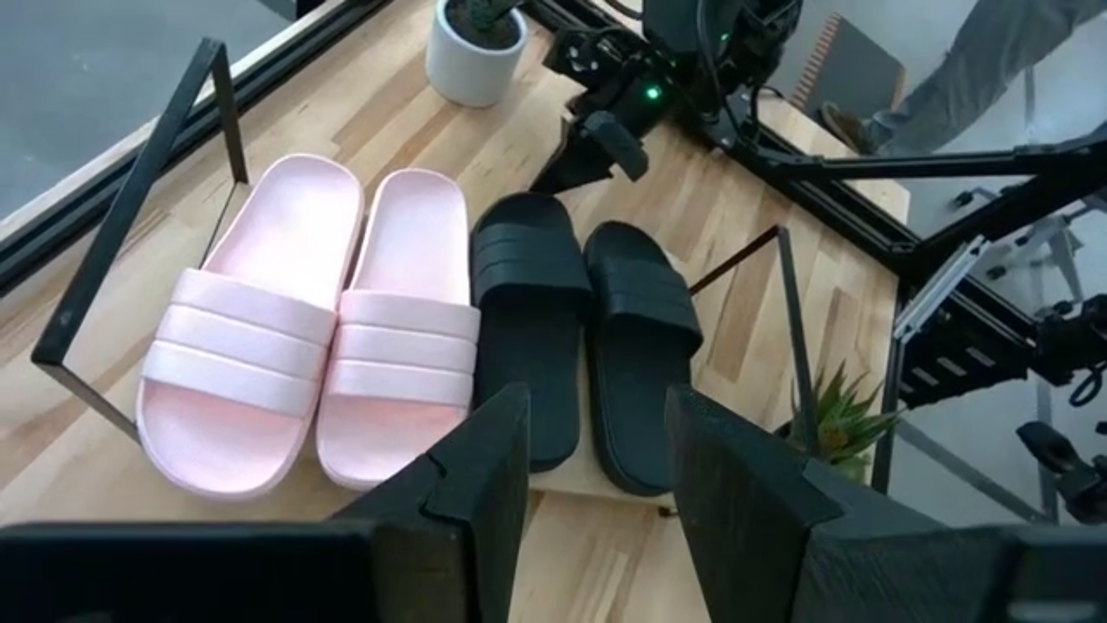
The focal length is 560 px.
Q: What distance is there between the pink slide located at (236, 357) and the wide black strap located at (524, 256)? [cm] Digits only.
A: 20.8
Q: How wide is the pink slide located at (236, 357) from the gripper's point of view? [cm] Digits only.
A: 9.5
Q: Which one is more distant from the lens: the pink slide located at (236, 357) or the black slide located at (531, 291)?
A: black slide
